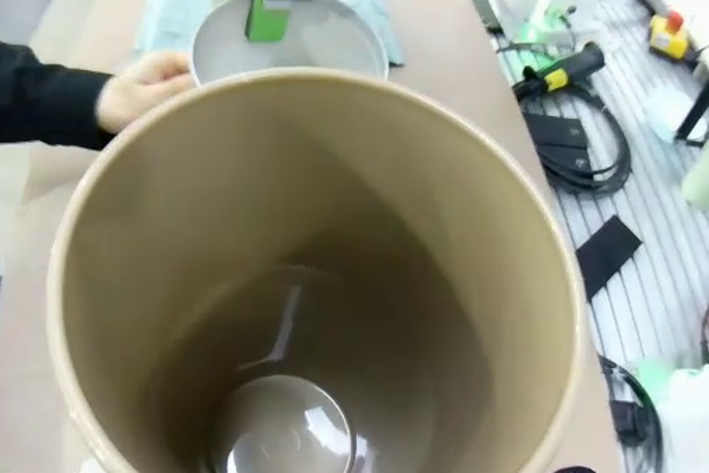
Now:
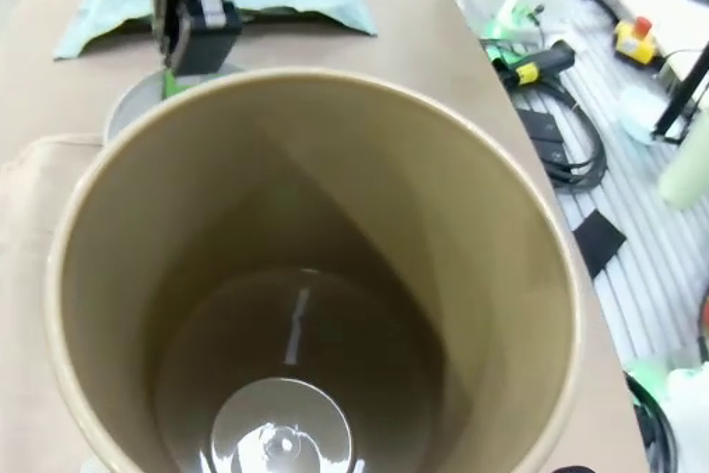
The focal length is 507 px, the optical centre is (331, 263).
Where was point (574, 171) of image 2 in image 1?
[596, 177]
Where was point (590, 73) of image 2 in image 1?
[623, 71]
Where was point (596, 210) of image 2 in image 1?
[615, 215]
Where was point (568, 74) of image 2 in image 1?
[600, 75]
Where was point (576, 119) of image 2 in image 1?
[605, 122]
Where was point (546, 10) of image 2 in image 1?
[578, 10]
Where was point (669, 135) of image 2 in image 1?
[691, 137]
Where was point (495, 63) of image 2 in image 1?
[525, 72]
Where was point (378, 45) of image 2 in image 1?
[404, 74]
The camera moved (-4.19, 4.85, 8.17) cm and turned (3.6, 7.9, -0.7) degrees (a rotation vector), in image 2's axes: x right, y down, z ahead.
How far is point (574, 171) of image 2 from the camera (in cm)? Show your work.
Same point in image 1: (596, 177)
Lens distortion: too large to triangulate
Depth ≈ 64.9 cm
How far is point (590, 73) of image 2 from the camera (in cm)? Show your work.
Same point in image 1: (623, 71)
Lens distortion: too large to triangulate
Depth ≈ 80.1 cm
